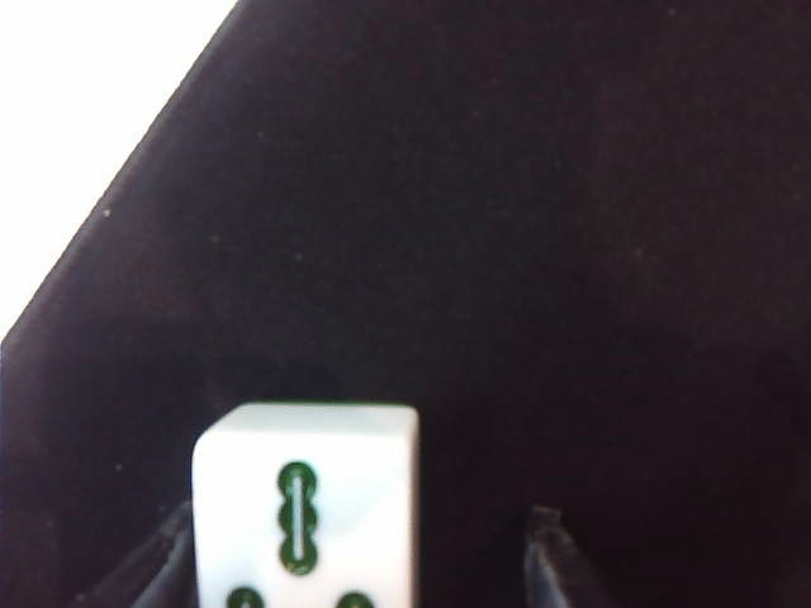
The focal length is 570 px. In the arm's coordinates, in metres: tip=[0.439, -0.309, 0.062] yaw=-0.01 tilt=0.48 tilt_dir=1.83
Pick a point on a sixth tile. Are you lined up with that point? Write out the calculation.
Sixth tile: at (306, 508)
Where the gripper would land: (360, 535)
Error right in the picture ≈ -0.006 m
Error up in the picture ≈ 0.007 m
Picture right, in the arm's axes = (cos(yaw), sin(yaw)) = (cos(-0.01), sin(-0.01)) = (1.000, -0.010)
Picture up, in the arm's axes = (-sin(yaw), cos(yaw)) = (0.010, 1.000)
Move = error right × picture right + error up × picture up = -0.006 × (1.000, -0.010) + 0.007 × (0.010, 1.000) = (-0.006, 0.007) m
New position = tip + move = (0.439, -0.309) + (-0.006, 0.007) = (0.433, -0.302) m
Distance to move = √((-0.006)² + 0.007²) = 0.009 m
Lined up (within 0.02 m)? 0.009 < 0.02, so yes
